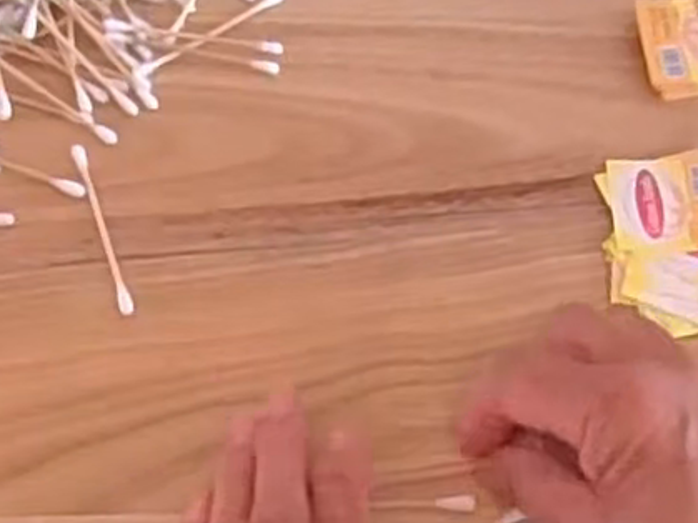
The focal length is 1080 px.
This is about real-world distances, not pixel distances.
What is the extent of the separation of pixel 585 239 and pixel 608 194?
0.85 inches

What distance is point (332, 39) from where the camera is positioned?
433mm

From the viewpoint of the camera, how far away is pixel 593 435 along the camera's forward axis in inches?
11.93

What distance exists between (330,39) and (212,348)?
0.136 meters

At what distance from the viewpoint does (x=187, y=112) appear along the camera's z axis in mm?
418

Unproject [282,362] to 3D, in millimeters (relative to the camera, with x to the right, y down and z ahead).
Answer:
(-23, 33, 381)

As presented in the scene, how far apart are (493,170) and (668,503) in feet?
0.508

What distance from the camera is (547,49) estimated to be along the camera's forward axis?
43.2cm

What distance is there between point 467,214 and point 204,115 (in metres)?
0.108

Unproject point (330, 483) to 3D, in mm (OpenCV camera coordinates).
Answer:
(-6, 66, 340)

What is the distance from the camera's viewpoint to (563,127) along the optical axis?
0.418m

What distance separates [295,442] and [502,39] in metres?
0.186

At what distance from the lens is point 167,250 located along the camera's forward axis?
39.6 centimetres

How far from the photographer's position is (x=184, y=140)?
0.413m

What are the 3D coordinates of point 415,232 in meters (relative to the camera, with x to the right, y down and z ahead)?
(0.024, -0.012, 0.400)

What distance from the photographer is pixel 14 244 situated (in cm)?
39.6

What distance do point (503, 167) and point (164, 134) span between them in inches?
5.14

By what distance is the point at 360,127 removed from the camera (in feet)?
1.371
